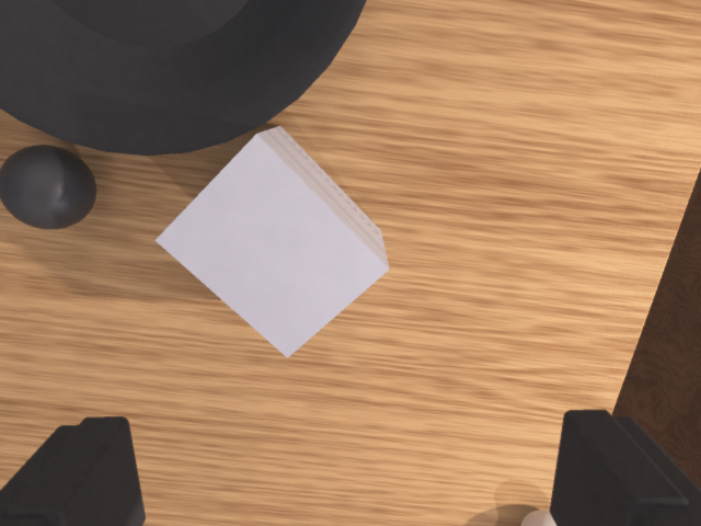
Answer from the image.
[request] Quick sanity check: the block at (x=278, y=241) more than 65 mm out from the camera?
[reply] yep
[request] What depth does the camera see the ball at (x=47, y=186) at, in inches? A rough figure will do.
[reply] 7 in
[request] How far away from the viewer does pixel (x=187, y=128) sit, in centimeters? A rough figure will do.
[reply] 17 cm
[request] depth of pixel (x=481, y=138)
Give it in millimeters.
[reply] 195 mm
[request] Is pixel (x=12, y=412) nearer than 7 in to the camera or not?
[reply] nope
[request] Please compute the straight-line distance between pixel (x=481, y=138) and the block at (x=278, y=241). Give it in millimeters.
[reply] 98 mm
